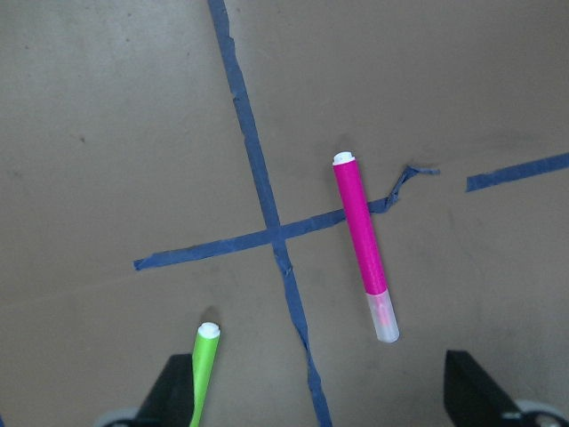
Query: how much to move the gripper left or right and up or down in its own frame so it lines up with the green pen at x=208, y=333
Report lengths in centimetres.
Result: 6.6 to the left, then 3.5 down
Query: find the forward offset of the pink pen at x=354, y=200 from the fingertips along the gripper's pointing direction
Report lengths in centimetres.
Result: 11.9
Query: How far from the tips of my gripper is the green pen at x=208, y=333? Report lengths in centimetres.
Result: 14.4
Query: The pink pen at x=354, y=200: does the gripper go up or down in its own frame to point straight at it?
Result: up
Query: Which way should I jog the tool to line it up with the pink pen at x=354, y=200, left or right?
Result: right
